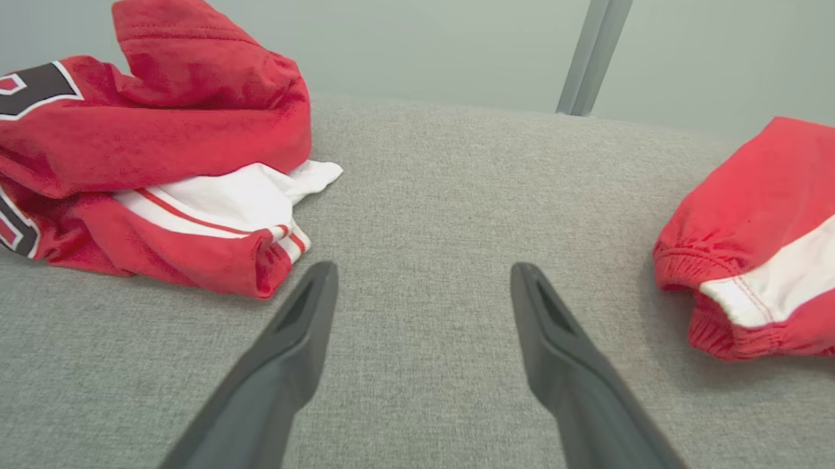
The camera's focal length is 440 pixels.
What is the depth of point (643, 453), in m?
0.063
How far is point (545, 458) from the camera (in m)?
0.160
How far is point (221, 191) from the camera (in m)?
0.213
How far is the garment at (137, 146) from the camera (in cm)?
19.9
